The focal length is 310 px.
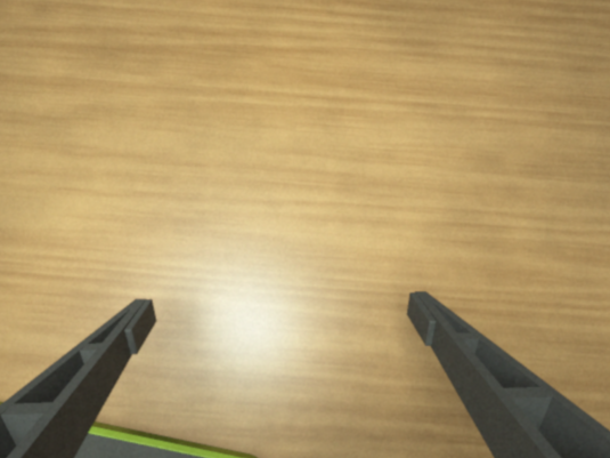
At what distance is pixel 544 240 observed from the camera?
0.557 ft

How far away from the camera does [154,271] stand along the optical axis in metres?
0.152

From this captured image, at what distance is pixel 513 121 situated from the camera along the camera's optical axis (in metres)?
0.185

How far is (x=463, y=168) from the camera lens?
176 millimetres

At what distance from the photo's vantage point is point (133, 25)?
18.4cm

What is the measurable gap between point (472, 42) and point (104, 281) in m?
0.250

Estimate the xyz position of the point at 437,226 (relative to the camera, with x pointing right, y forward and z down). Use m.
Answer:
(0.069, 0.167, -0.001)

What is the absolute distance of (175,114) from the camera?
17.2 centimetres

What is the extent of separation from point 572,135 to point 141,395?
26.7cm

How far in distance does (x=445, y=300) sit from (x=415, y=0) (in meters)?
0.186

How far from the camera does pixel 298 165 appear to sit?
170mm

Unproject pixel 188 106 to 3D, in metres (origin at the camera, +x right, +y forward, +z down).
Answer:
(-0.067, 0.174, -0.069)

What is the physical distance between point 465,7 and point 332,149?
0.132 metres

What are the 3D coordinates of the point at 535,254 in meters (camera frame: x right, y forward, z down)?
(0.120, 0.168, 0.013)

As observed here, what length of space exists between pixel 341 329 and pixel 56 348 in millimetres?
135

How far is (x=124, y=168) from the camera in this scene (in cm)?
16.3

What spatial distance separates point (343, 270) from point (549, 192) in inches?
4.81

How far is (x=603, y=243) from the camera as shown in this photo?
0.171 metres
